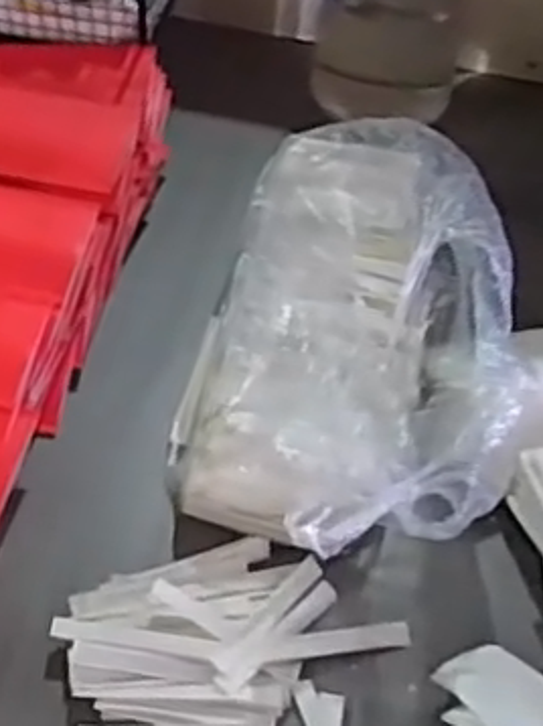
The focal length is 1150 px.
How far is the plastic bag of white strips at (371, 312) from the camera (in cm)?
67.0
